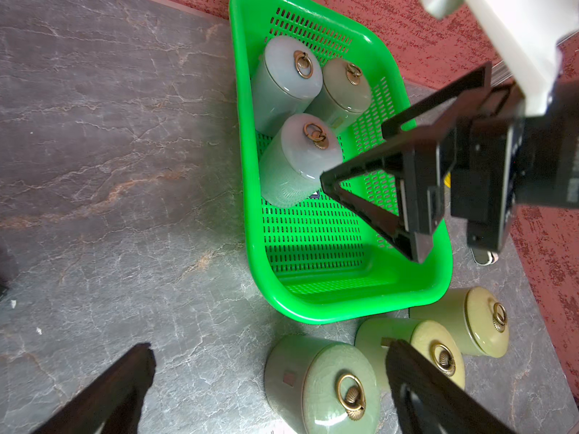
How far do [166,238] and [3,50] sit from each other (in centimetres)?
24.5

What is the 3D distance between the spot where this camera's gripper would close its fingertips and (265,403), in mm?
211

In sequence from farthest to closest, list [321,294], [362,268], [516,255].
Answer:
[516,255] > [362,268] > [321,294]

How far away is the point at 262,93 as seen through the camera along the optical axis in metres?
0.294

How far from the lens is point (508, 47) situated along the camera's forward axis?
4.29 inches

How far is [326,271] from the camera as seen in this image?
33.6cm

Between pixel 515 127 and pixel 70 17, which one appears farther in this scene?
pixel 70 17

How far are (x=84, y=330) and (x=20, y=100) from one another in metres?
0.222

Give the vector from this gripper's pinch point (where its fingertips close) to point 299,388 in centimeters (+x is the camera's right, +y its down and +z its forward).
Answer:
(1.6, 8.2, 10.8)

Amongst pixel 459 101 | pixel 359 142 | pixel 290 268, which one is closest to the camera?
pixel 459 101

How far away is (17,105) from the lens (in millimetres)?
217

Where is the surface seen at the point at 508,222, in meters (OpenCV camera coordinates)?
(0.107, 0.003, 0.130)

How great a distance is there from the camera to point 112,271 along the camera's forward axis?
0.723ft

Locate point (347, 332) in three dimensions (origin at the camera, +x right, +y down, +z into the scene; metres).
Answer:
(0.075, 0.143, 0.331)

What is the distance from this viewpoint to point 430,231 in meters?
0.124

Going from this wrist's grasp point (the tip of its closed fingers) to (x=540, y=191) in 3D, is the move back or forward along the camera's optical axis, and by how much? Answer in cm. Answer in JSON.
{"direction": "forward", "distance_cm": 2.6}

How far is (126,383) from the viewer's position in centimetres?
7.4

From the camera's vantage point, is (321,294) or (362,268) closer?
(321,294)

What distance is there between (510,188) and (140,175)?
0.301 metres

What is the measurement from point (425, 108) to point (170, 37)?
1.105 feet

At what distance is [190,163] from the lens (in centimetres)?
28.8

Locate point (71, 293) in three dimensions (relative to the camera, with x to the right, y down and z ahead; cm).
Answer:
(-19.5, 6.4, 20.1)

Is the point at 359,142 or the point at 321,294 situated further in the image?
the point at 359,142

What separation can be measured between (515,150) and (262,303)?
247mm

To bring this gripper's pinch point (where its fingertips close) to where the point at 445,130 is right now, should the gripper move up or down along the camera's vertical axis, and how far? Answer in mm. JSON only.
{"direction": "up", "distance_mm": 85}

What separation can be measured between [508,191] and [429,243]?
4.0 centimetres

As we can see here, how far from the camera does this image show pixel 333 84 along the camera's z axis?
316 millimetres
